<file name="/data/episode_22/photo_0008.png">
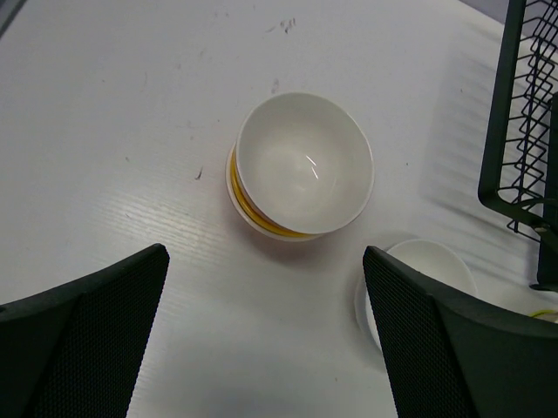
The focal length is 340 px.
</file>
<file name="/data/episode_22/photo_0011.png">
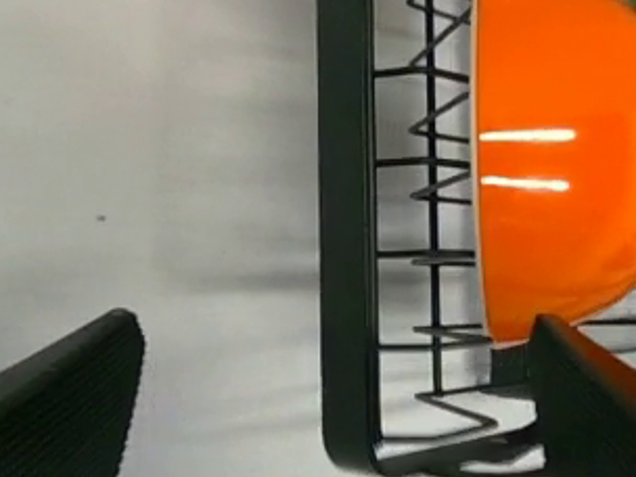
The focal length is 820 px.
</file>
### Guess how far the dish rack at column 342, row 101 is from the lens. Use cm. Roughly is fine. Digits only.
20

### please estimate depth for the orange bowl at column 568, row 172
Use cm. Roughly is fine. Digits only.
20

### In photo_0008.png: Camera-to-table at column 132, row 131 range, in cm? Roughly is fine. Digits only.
34

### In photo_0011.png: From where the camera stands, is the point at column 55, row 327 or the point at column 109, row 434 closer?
point at column 109, row 434

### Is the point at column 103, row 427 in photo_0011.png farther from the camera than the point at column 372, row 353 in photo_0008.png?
nope

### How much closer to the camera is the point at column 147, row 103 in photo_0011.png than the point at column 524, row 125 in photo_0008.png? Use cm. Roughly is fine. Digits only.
15

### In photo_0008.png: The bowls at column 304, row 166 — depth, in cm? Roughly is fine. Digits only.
31

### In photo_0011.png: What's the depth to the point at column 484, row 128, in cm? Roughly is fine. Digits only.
20

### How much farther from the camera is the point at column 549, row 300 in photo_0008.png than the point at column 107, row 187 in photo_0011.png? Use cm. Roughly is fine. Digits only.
12

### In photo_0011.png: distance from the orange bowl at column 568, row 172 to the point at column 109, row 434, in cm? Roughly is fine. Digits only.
12

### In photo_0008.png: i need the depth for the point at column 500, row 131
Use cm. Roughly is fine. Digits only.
28

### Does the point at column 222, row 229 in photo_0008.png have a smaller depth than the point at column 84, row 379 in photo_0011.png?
nope

